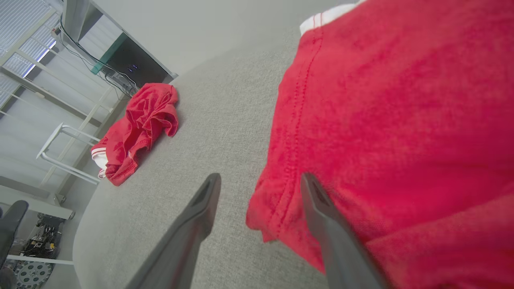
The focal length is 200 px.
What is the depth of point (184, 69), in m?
0.935
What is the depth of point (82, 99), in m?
2.110
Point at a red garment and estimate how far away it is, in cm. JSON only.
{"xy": [133, 133], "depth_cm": 30.3}
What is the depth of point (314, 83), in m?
0.099
